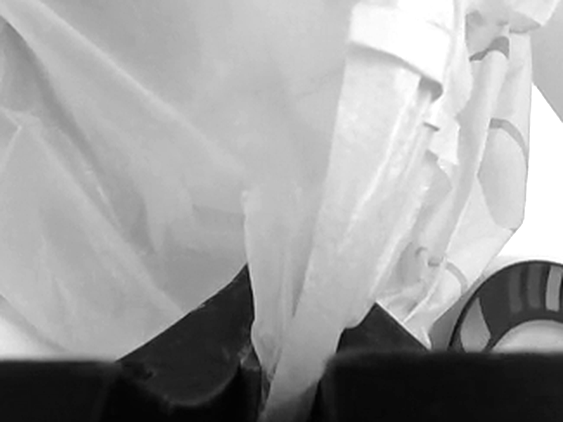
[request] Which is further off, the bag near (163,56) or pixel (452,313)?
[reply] Pixel (452,313).
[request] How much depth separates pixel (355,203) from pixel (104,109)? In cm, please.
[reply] 14.8 centimeters.
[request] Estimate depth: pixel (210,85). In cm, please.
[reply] 22.5 centimeters.
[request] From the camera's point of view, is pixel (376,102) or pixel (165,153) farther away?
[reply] Pixel (165,153).
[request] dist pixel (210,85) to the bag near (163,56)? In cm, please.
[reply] 2.0 centimeters.
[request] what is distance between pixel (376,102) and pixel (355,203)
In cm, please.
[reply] 1.3 centimeters.
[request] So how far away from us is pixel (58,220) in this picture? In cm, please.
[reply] 24.1 centimeters.
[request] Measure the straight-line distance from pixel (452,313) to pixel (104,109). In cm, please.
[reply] 20.5 centimeters.
